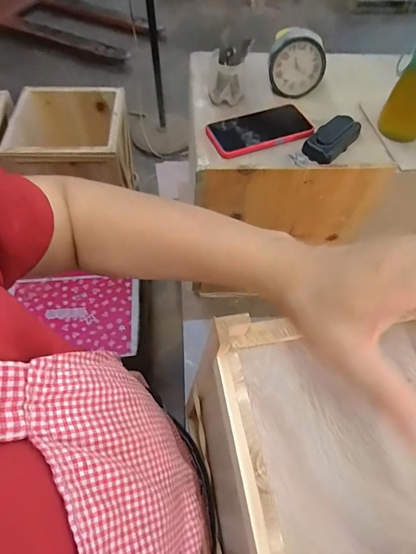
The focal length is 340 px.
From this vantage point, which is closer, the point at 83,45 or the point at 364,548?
the point at 364,548

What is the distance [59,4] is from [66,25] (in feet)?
0.353

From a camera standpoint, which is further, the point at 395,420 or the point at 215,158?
the point at 215,158

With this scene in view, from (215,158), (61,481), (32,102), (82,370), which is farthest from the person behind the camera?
(32,102)

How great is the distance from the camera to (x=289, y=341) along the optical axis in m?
0.301

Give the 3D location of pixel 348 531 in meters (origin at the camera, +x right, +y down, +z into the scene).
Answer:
(0.096, 0.173, 0.234)

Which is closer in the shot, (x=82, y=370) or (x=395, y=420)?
(x=82, y=370)

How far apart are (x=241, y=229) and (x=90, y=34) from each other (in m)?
2.677

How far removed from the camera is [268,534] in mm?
224

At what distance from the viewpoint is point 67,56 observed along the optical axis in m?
2.165

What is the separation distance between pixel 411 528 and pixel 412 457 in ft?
0.150

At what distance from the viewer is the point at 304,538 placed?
23.1 cm

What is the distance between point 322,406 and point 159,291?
117.6 cm

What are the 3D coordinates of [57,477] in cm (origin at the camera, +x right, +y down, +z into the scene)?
(-6.8, 9.0, 15.4)

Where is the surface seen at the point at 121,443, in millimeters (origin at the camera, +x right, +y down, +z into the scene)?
(-49, 94, 193)

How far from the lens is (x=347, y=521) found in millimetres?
237

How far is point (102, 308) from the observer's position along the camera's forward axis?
1.052 meters

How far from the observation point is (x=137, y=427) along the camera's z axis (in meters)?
0.207

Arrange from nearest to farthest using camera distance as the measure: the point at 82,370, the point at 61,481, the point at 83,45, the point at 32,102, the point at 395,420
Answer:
the point at 61,481, the point at 82,370, the point at 395,420, the point at 32,102, the point at 83,45

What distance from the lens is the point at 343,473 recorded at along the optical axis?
0.833 feet

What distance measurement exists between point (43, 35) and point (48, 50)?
0.091 m

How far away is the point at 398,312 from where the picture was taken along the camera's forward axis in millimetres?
173

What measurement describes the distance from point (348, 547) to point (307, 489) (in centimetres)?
3.9
